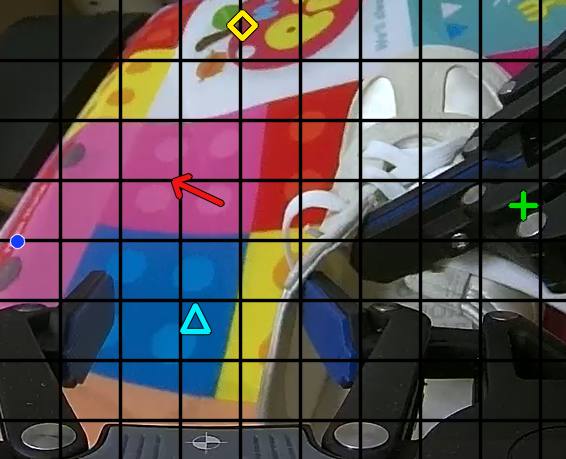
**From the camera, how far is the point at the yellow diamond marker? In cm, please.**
39.3 cm.

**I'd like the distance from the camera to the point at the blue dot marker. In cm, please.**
31.1 cm.

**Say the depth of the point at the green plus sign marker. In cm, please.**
10.9 cm.

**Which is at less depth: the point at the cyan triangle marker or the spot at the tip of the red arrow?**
The point at the cyan triangle marker.

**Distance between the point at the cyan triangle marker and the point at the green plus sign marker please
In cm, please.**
18.7 cm.

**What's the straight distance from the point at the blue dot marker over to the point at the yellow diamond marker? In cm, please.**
23.8 cm.

